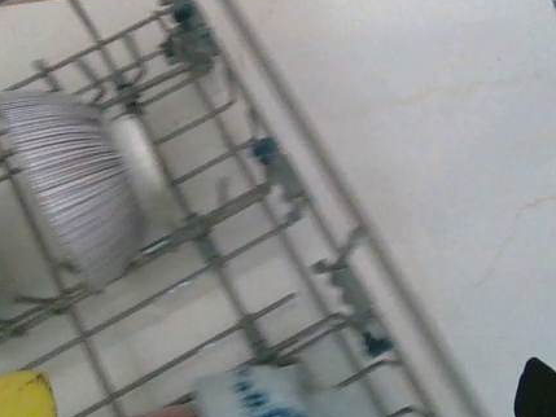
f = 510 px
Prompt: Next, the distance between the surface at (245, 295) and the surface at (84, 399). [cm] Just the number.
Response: 12.0

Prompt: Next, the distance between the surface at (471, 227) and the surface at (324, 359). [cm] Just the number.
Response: 13.3

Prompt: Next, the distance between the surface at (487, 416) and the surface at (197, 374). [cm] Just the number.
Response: 18.4

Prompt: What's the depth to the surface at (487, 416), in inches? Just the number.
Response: 12.3

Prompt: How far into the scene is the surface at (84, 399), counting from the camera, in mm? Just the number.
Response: 320

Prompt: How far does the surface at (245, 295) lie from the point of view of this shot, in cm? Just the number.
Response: 33.6

